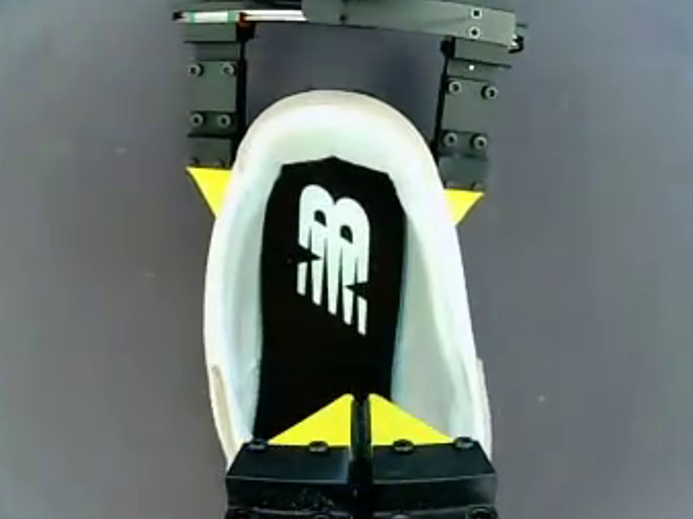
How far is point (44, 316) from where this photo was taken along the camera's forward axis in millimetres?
207

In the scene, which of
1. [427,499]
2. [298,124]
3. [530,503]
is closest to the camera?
[427,499]

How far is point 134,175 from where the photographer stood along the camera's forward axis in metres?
0.209

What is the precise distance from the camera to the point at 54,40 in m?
0.202

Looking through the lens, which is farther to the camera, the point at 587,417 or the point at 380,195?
the point at 587,417

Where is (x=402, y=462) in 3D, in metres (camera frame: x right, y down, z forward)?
(0.012, 0.043, 0.085)

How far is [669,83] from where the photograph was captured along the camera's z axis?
0.227 m

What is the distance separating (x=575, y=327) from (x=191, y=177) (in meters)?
0.229

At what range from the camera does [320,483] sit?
7.8cm

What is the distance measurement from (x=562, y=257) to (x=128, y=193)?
242mm

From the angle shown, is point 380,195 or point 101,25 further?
point 101,25

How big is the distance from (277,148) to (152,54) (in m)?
0.159

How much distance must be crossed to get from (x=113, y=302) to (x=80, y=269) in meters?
0.027

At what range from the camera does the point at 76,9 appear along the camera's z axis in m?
0.202

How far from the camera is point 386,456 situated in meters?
0.087

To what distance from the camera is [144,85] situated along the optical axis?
0.682ft

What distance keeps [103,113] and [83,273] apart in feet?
0.294

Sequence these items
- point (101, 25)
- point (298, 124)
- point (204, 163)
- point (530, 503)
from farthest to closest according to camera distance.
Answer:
point (530, 503)
point (101, 25)
point (204, 163)
point (298, 124)

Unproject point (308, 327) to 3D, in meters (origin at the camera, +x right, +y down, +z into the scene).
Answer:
(-0.016, 0.029, 0.181)

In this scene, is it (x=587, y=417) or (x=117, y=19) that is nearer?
(x=117, y=19)

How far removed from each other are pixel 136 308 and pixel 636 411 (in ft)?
1.037

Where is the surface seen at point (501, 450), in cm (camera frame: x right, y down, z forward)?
(8.9, 11.3, 22.6)

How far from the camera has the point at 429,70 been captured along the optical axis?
0.712ft
